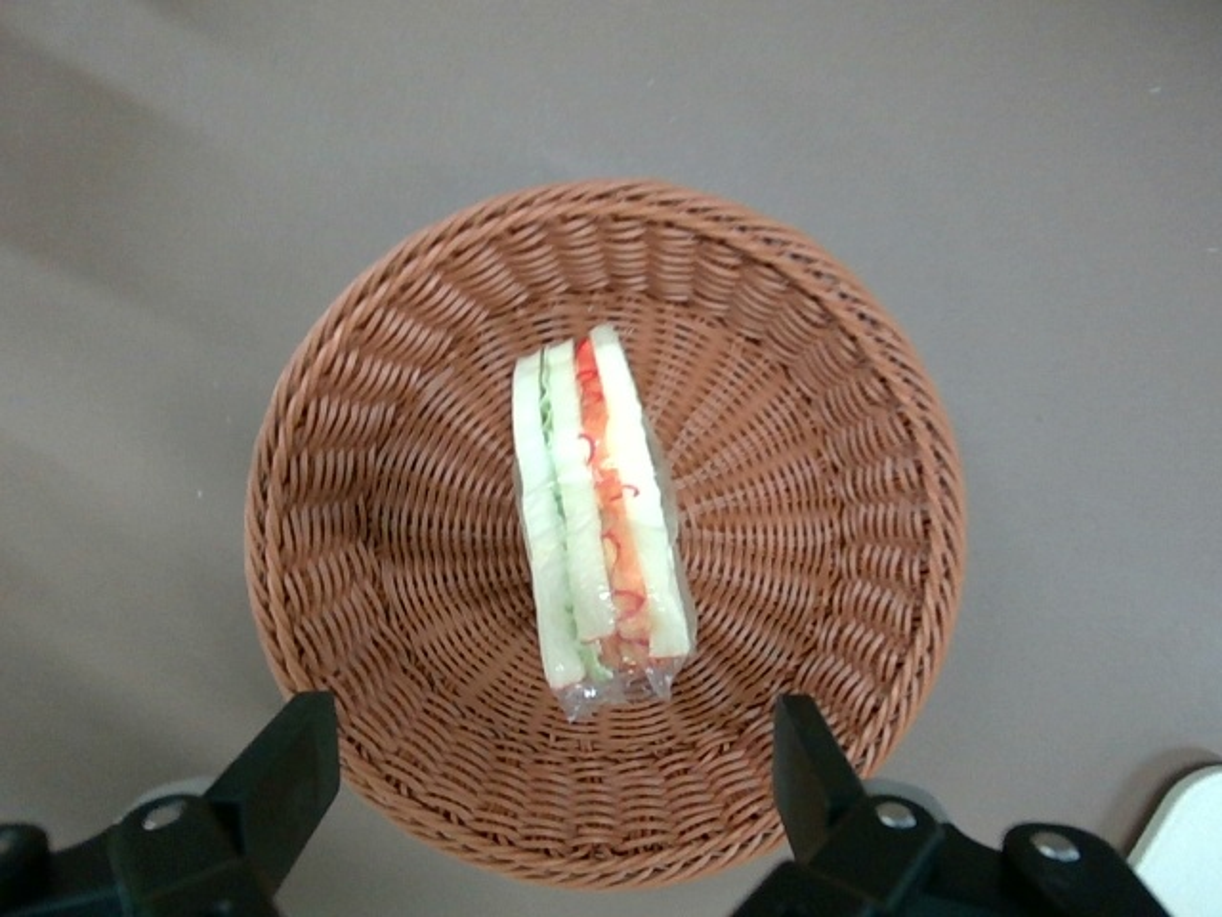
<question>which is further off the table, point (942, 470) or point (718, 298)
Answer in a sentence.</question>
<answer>It's point (942, 470).</answer>
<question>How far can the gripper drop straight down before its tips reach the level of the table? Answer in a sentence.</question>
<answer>The tips are 19.2 cm up.</answer>
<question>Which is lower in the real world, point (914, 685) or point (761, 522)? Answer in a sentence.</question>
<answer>Point (761, 522) is lower.</answer>
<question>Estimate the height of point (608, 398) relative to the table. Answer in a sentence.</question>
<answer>It's 6.8 cm up.</answer>
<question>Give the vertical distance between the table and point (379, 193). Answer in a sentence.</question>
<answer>Its height is 0.0 cm.</answer>
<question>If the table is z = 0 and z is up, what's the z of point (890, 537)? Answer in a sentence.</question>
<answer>Its height is 3.9 cm.</answer>
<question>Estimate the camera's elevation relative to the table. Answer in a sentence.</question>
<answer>It's 35.0 cm up.</answer>
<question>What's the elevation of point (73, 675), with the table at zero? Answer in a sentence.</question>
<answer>Its height is 0.0 cm.</answer>
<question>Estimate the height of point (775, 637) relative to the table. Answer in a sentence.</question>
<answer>It's 1.6 cm up.</answer>
